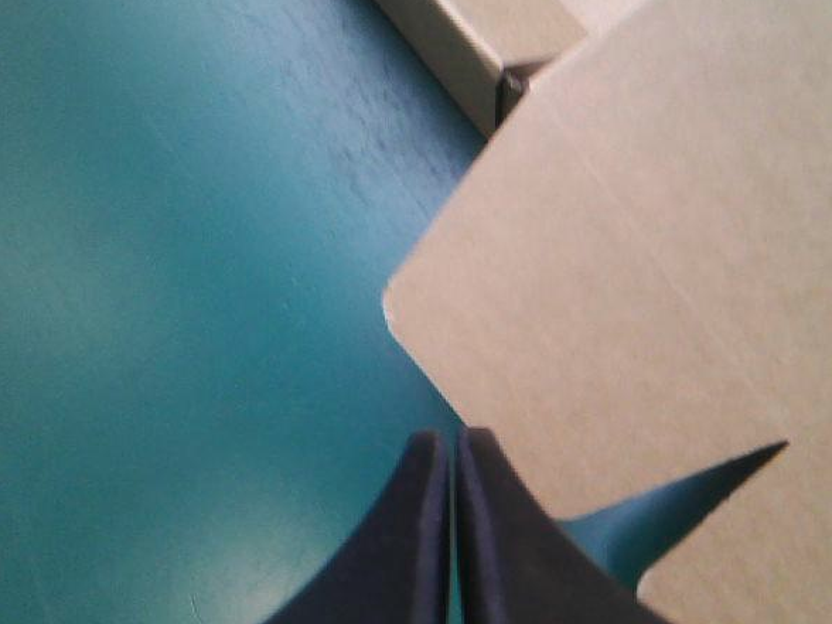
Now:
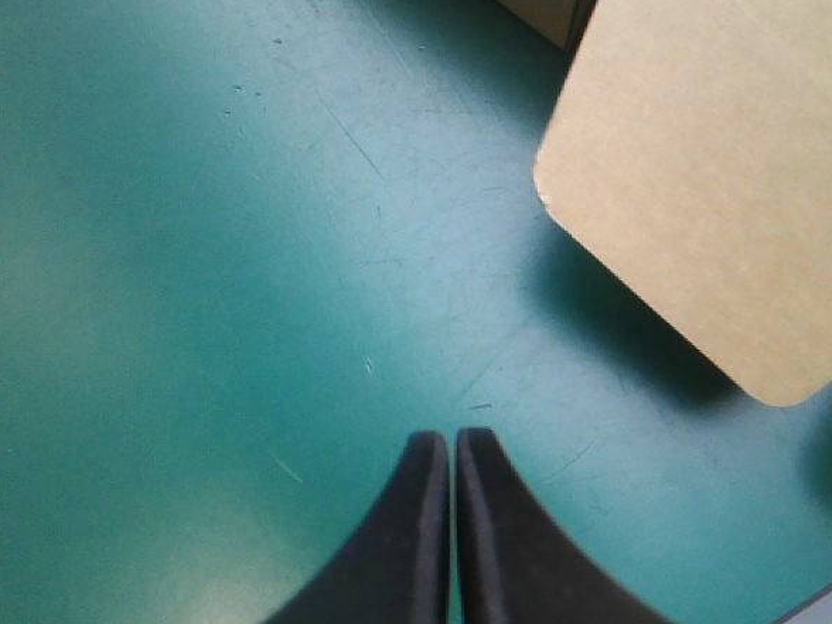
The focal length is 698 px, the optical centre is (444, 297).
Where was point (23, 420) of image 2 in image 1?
[122, 608]
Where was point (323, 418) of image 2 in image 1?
hidden
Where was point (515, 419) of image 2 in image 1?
hidden
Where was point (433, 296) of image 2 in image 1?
hidden
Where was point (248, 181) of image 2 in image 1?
[309, 373]
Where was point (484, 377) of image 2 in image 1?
hidden
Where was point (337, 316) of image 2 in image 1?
hidden
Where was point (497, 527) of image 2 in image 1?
on the gripper
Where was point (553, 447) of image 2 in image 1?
out of view
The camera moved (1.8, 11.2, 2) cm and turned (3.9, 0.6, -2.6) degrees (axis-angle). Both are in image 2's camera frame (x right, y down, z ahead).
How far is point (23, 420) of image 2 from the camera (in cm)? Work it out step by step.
In image 1: (122, 608)
Lens distortion: small
Without the rotation = (122, 608) rotated by (-3.9, -0.6, 2.6) degrees = (87, 653)
Parallax in y = 653 - 420 = 233 px
Pixels from centre = 653 - 297 = 356 px
Depth = (focal length * move down - pixels from centre * move ahead) / parallax = (698 * 11.2 - 356 * 2) / 233 = (7817.6 - 712) / 233 = 7105.6 / 233 = 30.5 cm
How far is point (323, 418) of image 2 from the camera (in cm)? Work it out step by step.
In image 1: hidden, so can't triangulate
Estimated depth: about 30.1 cm
